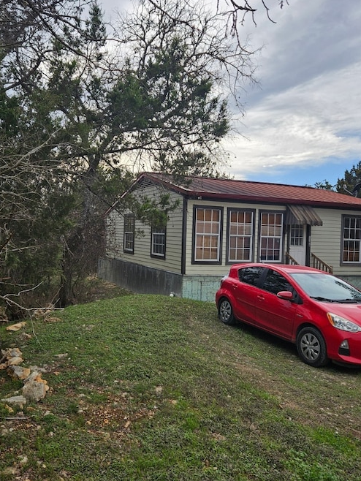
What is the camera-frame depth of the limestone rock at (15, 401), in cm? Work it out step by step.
Edge pixels: (1, 399), (26, 404)
Actual size across the line of sight ≈ 23.4 cm
Size in pixels = sqrt((26 - 1)^2 + (404 - 399)^2) = 25 px
Focal length ≈ 380 px
Depth = focal length * actual size / size in pixels = 380 * 23.4 / 25 = 355.7 cm
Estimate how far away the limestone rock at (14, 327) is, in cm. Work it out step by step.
Edge pixels: (6, 330), (25, 324)
Actual size across the line of sight ≈ 35.0 cm
Size in pixels = sqrt((25 - 6)^2 + (330 - 324)^2) = 20 px
Depth = focal length * actual size / size in pixels = 380 * 35.0 / 20 = 665.0 cm
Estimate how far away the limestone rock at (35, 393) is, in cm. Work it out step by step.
Edge pixels: (21, 388), (48, 388)
Actual size across the line of sight ≈ 26.1 cm
Size in pixels = 48 - 21 = 27 px
Depth = focal length * actual size / size in pixels = 380 * 26.1 / 27 = 367.3 cm
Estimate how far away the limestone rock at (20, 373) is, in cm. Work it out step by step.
Edge pixels: (8, 369), (29, 375)
Actual size across the line of sight ≈ 24.4 cm
Size in pixels = sqrt((29 - 8)^2 + (375 - 369)^2) = 22 px
Depth = focal length * actual size / size in pixels = 380 * 24.4 / 22 = 421.5 cm
